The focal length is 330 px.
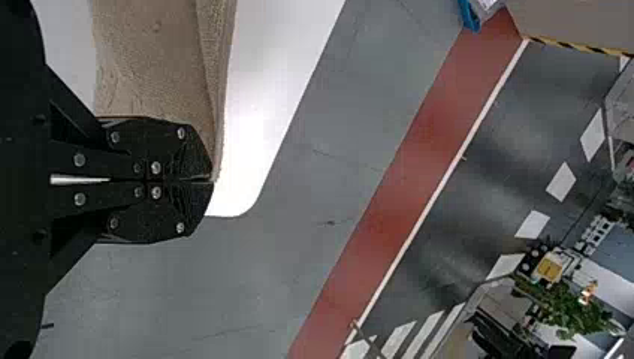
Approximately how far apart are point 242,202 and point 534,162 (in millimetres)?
4802

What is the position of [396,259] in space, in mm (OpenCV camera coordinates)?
(692, 750, 2988)

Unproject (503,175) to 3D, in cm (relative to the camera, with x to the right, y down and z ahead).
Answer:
(210.5, -2.8, 374.9)

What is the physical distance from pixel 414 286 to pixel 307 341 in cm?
152.0

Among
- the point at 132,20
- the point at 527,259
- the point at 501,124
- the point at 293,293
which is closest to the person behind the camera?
the point at 132,20

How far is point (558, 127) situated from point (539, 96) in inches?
53.56

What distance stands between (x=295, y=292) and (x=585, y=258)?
13690 mm

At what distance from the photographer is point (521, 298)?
7.853 m

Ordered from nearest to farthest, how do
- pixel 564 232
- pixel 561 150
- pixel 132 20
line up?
pixel 132 20
pixel 561 150
pixel 564 232

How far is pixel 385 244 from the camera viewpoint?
2.688m

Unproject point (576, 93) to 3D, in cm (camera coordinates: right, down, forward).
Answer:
(316.0, -105.1, 399.1)

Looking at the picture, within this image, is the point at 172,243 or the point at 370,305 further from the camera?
the point at 370,305

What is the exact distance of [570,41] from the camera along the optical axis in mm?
2154

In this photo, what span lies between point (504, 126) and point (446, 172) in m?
0.871

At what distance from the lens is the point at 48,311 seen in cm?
124.5

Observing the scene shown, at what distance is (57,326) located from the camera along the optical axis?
4.242 ft

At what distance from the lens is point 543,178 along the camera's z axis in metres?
4.984

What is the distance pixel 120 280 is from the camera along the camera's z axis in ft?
4.461

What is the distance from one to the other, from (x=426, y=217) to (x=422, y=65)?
1533 millimetres

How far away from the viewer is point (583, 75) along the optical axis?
3869 mm

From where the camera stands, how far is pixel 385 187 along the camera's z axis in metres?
2.270

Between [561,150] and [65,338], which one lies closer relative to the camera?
[65,338]
